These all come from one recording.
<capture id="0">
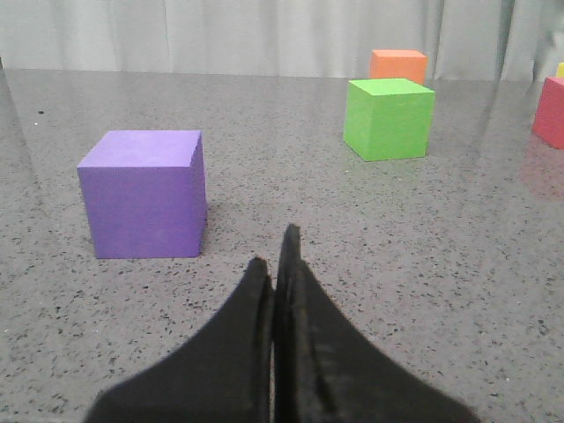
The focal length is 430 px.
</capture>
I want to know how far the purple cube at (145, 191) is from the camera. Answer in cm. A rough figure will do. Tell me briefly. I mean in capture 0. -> About 24 cm.
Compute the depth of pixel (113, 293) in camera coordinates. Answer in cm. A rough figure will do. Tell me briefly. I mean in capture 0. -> It's about 23 cm away.
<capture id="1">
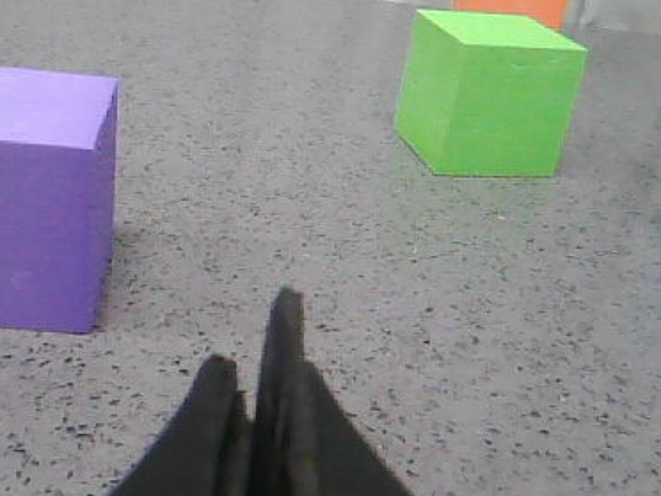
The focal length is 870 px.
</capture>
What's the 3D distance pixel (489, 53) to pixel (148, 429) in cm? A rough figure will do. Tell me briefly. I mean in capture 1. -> Somewhere around 24 cm.
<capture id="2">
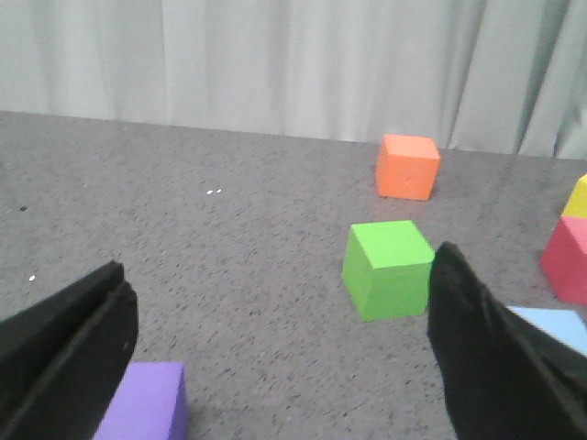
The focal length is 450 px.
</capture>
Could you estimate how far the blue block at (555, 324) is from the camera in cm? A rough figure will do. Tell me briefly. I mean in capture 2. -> About 33 cm from the camera.
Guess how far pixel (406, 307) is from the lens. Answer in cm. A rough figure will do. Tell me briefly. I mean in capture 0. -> I'd estimate 22 cm.
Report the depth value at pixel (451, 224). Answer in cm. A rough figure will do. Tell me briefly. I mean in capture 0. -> Pixel (451, 224) sits about 30 cm away.
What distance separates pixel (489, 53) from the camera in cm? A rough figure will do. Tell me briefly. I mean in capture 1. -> Looks like 38 cm.
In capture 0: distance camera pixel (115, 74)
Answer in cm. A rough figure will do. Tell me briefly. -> Roughly 72 cm.
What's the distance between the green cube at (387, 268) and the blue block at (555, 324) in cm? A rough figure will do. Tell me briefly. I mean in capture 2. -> ~12 cm
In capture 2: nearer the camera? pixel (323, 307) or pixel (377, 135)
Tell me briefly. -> Pixel (323, 307) sits closer.
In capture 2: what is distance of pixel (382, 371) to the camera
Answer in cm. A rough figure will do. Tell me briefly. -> Approximately 35 cm.
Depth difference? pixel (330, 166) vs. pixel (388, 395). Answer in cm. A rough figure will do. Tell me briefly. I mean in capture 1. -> 14 cm more distance.
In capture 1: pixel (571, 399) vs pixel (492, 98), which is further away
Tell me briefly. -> The farther one is pixel (492, 98).
